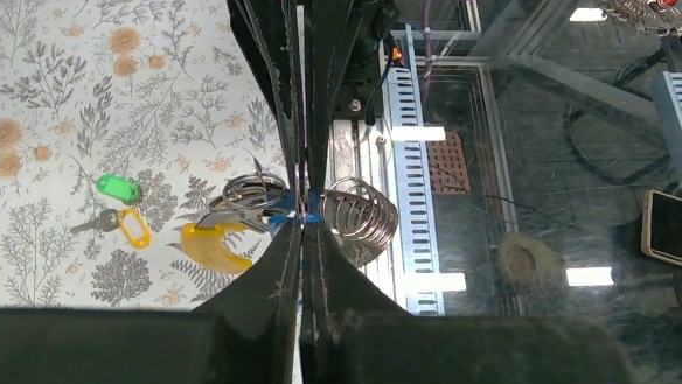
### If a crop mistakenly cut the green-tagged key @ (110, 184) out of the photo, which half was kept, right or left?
right

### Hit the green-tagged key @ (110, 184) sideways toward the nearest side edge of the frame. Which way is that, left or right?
left

